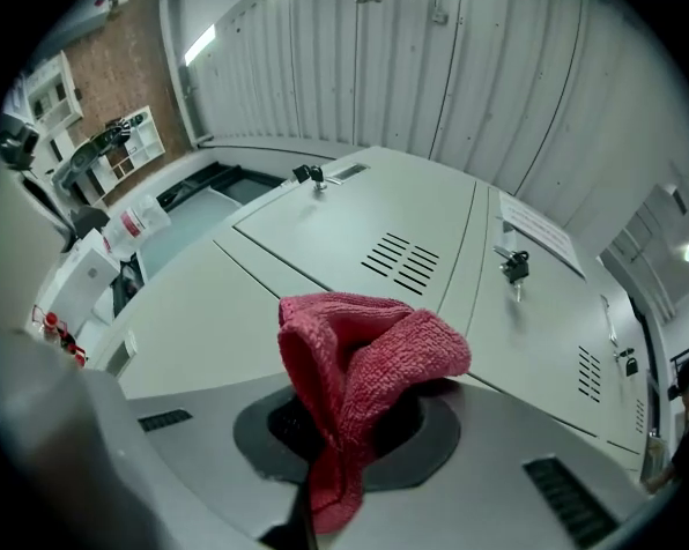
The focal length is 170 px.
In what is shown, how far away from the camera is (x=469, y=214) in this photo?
232 millimetres

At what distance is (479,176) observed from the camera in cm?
102.2

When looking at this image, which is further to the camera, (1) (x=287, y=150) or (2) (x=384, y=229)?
(1) (x=287, y=150)

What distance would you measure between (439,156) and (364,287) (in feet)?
5.04

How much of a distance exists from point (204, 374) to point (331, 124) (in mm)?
2053

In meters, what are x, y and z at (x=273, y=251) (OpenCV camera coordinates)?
(-0.076, -0.025, 0.181)

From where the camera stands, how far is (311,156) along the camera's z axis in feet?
5.05

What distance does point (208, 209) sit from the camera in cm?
175.9

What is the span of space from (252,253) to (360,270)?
0.12 m

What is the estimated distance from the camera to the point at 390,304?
0.326 ft

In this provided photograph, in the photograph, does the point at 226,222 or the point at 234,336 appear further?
the point at 226,222

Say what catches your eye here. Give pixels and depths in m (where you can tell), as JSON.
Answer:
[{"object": "cloth", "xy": [364, 349]}, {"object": "door", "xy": [204, 298], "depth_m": 0.145}]

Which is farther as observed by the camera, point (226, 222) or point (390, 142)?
point (390, 142)

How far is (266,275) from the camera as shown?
0.530ft

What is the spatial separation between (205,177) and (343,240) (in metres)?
4.06

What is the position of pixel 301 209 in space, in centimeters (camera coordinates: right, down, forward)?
(-5.9, -8.9, 22.7)

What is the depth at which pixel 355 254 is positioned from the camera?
0.18 meters

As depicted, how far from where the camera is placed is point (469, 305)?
0.14 metres
